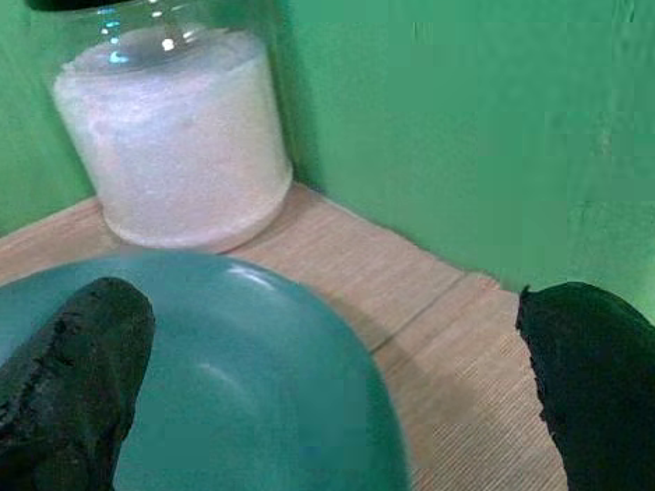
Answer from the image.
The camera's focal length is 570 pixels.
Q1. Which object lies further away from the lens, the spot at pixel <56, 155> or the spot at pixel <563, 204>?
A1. the spot at pixel <56, 155>

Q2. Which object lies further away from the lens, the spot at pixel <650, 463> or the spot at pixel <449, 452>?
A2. the spot at pixel <449, 452>

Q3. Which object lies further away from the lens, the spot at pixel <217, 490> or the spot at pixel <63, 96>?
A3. the spot at pixel <63, 96>

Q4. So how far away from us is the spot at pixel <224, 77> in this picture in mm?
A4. approx. 257 millimeters

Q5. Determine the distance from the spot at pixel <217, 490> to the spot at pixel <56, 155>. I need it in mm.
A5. approx. 236 millimeters

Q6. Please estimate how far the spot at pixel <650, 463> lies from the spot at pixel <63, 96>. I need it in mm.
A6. approx. 276 millimeters

